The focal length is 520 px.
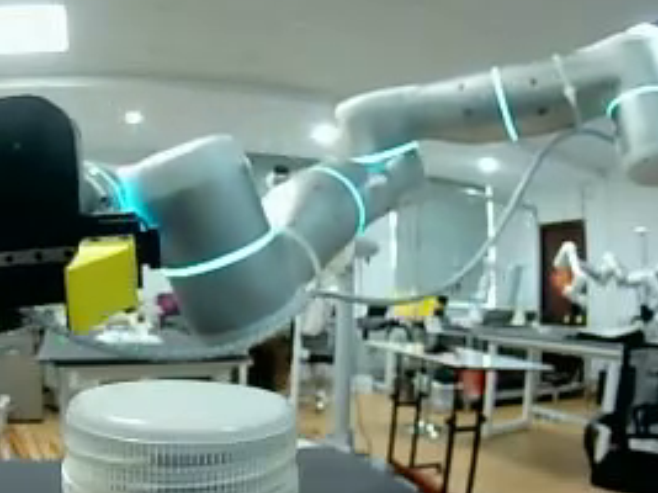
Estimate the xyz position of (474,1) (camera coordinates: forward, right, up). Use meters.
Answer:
(2.670, 0.907, 1.378)

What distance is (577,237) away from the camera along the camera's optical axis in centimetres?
573.8

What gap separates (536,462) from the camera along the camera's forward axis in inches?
139.81

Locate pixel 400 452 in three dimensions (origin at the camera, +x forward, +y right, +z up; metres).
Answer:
(3.421, 0.553, -1.376)

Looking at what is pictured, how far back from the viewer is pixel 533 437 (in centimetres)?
425.6

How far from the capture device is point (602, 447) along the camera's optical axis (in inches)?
107.62

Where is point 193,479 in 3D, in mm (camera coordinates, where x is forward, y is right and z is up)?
(76, -21, -38)

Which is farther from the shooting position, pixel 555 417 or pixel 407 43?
pixel 555 417

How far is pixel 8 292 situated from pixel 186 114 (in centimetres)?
410.1

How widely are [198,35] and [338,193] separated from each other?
2.938 metres

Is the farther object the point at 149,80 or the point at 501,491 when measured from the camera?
the point at 149,80

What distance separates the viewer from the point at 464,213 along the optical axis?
548.0 centimetres

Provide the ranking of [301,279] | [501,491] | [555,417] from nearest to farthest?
1. [301,279]
2. [501,491]
3. [555,417]

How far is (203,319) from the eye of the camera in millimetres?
437

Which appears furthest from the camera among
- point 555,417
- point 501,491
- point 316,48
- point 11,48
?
point 555,417

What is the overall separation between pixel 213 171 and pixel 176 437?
0.358m

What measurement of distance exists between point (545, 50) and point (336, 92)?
170.7 cm

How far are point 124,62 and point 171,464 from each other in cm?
364.7

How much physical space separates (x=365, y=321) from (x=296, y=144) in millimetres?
1791

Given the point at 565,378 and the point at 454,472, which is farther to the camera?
the point at 565,378

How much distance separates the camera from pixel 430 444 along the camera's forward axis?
3601 mm

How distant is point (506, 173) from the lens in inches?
216.21

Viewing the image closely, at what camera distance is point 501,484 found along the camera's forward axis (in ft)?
10.115
